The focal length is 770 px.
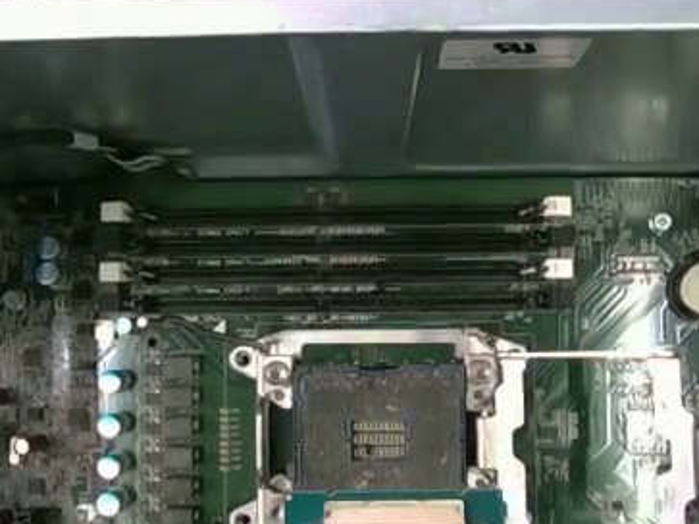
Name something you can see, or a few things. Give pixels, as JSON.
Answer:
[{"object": "cpu cover", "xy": [644, 390]}]

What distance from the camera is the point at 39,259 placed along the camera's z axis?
0.269 meters

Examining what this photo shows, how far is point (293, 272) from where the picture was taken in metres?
0.267

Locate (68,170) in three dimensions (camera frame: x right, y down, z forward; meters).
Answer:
(-0.095, -0.031, 0.260)

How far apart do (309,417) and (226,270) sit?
0.058 metres

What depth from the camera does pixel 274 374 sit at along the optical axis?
260mm

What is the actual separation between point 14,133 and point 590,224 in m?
0.188

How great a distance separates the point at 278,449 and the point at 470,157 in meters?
0.118

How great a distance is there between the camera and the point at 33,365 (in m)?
0.267

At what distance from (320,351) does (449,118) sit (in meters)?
0.096

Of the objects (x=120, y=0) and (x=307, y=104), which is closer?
(x=120, y=0)

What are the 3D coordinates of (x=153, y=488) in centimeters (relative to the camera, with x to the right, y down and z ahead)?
(-6.8, 7.8, 26.1)

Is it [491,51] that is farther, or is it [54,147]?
[54,147]

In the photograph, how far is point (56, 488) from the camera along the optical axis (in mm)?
262

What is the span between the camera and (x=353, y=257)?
0.876ft

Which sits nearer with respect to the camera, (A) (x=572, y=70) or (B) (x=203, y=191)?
(A) (x=572, y=70)

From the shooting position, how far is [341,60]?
6.37 inches

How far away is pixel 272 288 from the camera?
267 mm
